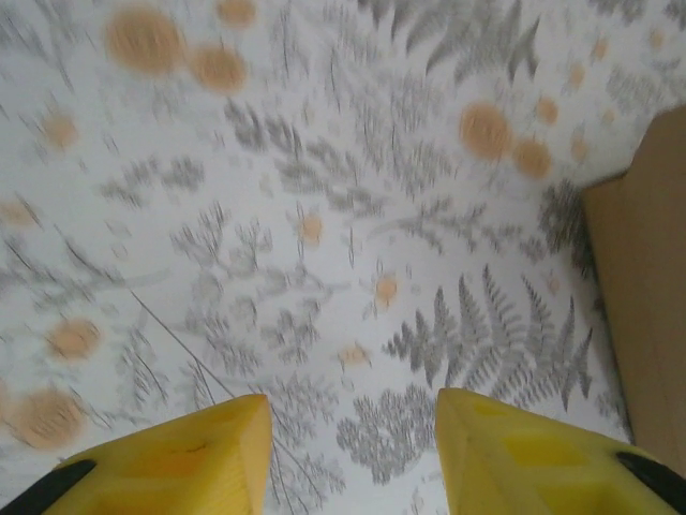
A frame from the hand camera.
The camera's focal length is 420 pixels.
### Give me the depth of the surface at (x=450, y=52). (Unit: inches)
about 11.2 inches

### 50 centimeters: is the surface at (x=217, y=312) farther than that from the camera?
no

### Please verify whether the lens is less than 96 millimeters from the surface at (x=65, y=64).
no

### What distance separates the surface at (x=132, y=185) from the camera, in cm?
about 22.1 centimeters

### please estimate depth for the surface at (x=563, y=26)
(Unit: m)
about 0.314 meters

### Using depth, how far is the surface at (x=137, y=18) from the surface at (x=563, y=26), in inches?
about 11.7 inches

